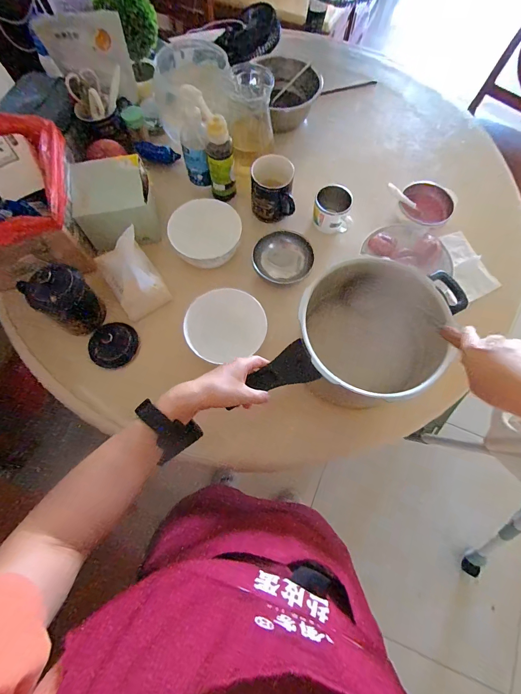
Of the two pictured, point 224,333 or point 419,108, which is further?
point 419,108

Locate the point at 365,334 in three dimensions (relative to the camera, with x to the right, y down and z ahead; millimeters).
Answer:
(195, -23, 607)

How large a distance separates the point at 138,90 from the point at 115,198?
0.321 m

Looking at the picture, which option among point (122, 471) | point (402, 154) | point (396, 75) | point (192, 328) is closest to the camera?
point (122, 471)

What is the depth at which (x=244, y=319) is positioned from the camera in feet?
1.909

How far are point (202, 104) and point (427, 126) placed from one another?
59.7 centimetres

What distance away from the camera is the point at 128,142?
76.8 cm

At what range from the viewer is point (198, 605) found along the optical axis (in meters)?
0.221

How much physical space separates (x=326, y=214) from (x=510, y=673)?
1586 mm

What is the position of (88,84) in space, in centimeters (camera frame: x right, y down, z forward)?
(-36.3, -55.4, 69.0)

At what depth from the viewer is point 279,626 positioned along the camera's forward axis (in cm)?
20.3

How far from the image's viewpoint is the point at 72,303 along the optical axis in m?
0.659

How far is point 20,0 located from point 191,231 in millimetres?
804

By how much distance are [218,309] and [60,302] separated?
32.3 cm

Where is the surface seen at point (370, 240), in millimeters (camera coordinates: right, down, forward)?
(234, -229, 700)

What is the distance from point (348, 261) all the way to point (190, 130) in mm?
433

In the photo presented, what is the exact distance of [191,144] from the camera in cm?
70.0

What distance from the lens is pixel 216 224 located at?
2.159ft

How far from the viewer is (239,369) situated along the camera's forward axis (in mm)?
436

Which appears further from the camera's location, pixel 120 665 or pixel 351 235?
pixel 351 235

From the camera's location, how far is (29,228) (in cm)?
56.7

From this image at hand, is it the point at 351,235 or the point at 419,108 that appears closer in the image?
the point at 351,235

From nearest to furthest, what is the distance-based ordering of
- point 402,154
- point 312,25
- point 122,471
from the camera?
point 122,471, point 402,154, point 312,25
